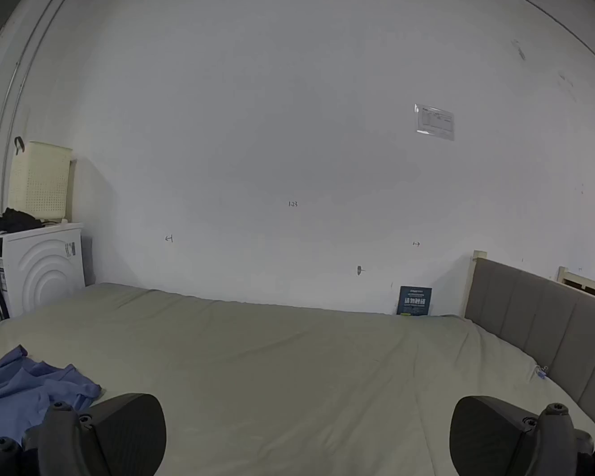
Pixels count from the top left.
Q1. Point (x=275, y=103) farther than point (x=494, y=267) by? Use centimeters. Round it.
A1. 27 centimeters, approximately.

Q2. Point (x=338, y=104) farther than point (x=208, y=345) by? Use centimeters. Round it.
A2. 44 centimeters, approximately.

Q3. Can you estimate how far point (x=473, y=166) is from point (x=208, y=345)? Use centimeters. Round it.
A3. They're about 145 centimeters apart.

